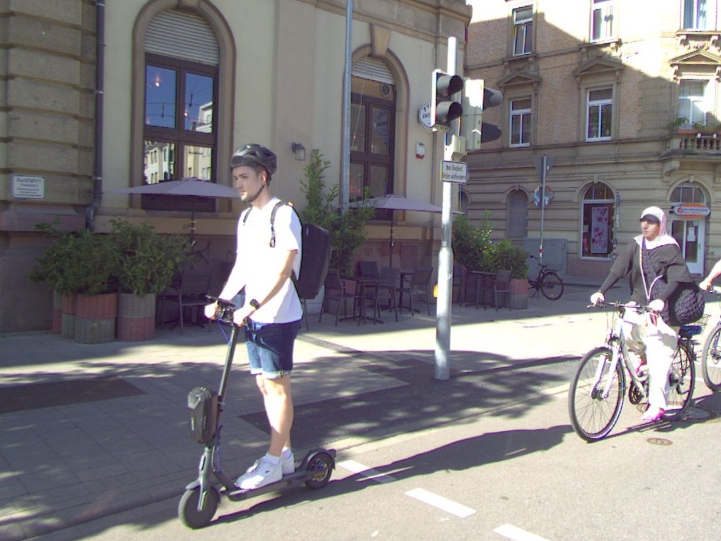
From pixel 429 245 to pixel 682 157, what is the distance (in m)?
14.1

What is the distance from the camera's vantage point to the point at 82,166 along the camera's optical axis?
949 cm

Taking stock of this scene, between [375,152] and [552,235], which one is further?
[552,235]

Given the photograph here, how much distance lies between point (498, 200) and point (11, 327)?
22965mm

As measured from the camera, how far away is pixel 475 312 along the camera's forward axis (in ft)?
40.6

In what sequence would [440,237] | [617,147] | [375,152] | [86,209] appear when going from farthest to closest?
[617,147]
[440,237]
[375,152]
[86,209]

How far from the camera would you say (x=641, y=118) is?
24.6 metres

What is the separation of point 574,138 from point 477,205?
5.19 meters

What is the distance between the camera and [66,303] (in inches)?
334

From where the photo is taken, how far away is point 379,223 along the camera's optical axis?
13000 millimetres

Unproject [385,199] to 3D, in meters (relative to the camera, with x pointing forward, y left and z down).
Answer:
(12.36, -0.49, -1.32)

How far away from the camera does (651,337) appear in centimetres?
544

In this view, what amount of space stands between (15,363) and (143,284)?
6.21 feet

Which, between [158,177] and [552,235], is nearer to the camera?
[158,177]

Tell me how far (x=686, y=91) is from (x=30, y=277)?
2435 cm

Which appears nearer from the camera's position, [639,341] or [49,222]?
[639,341]

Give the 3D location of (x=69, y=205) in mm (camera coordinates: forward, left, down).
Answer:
(9320, 4184, -897)

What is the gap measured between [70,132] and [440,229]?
7669 millimetres

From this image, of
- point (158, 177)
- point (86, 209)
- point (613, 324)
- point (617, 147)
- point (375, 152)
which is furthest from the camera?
point (617, 147)

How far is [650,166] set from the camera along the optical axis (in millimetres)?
24346

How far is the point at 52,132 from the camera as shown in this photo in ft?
29.7

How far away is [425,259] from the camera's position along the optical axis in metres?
14.1

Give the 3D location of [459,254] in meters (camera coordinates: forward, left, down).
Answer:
(14.30, -2.19, -0.36)
